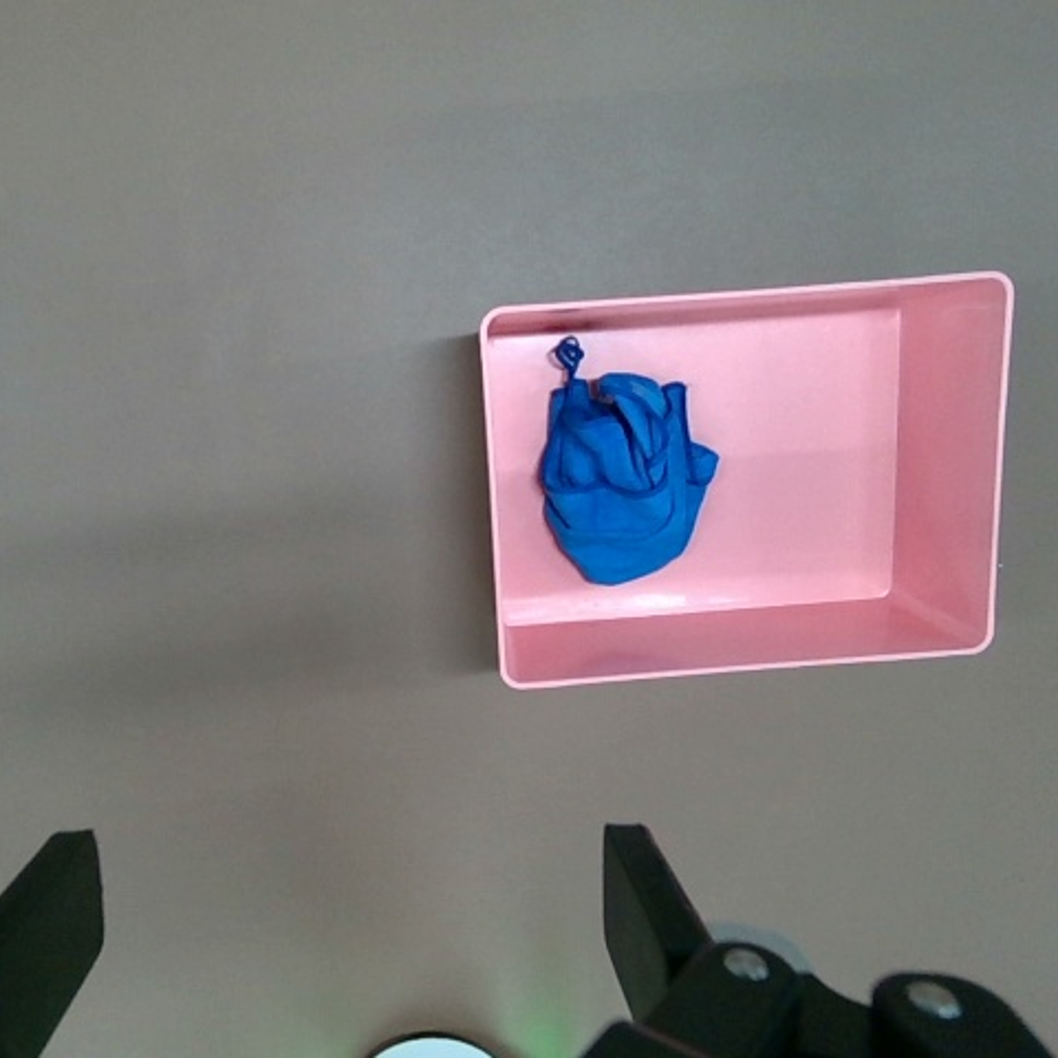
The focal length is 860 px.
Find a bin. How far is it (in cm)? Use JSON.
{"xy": [946, 486], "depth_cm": 57.3}
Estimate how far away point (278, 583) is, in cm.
64.2
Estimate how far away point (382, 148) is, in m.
0.583
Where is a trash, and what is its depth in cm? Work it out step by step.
Location: (624, 472)
Opposite edges: (615, 584), (638, 376)
Size in the image = sqrt((638 - 615)^2 + (584 - 376)^2) = 209 px
Real size ≈ 15.2 cm
Distance from the camera = focal length * real size / size in the image = 860 * 15.2 / 209 = 62.5 cm
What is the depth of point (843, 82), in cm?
57.5
